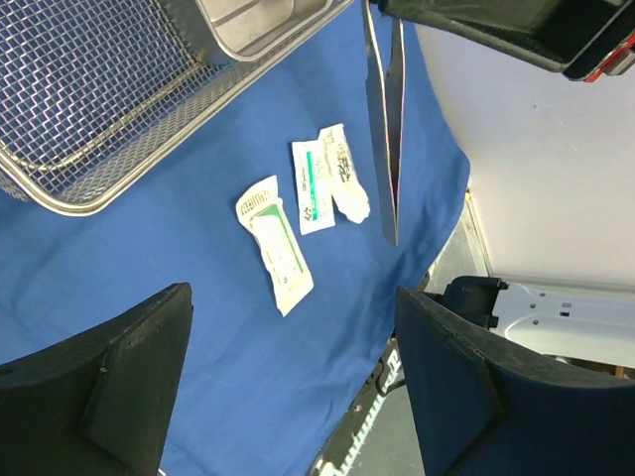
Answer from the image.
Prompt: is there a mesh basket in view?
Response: yep, there's a metal mesh basket at the top left.

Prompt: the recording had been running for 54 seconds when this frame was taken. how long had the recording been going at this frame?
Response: it had been going for 54 seconds.

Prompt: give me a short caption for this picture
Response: robot grippers over a blue-draped table with a wire basket and small white packets.

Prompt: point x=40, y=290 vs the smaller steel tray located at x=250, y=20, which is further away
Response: The smaller steel tray located at x=250, y=20

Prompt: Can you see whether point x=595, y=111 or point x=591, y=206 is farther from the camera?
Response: Point x=591, y=206

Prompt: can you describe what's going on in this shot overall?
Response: a surface draped in blue fabric holds a metal mesh basket and a few small white packets with green markings. two dark gripper fingers poke in from the bottom, and a pair of thin metal blades hangs down from a black part at the top. part of another robot arm or machine shows on the right.

